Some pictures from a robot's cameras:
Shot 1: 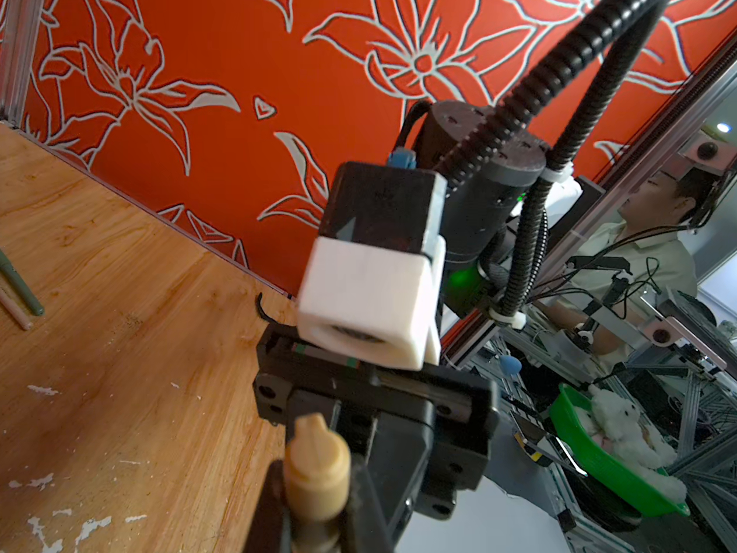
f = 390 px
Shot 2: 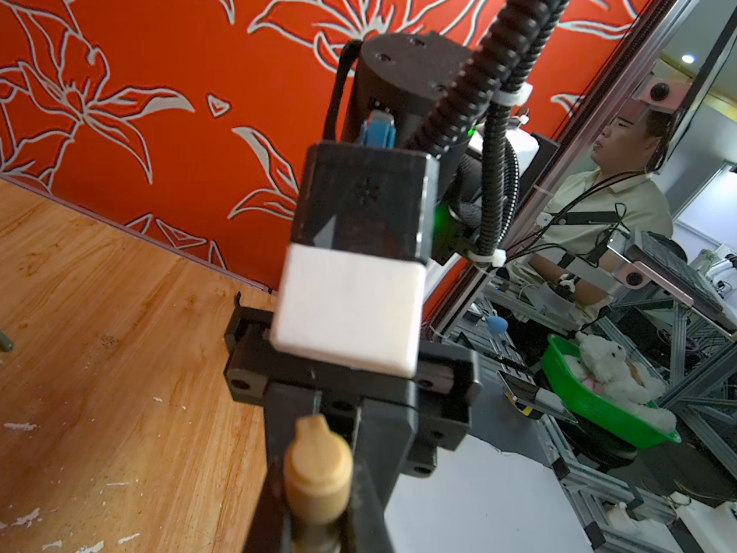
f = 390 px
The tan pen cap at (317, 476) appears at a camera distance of 3 in.
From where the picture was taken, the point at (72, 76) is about 24 in away.
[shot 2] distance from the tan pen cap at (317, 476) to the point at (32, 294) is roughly 23 in
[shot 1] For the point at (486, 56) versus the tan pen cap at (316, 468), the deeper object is the point at (486, 56).
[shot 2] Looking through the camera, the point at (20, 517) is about 12 in away.
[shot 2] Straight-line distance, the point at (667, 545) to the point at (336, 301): 38 in.
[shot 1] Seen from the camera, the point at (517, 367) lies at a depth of 44 in.
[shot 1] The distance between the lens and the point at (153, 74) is 25 in.
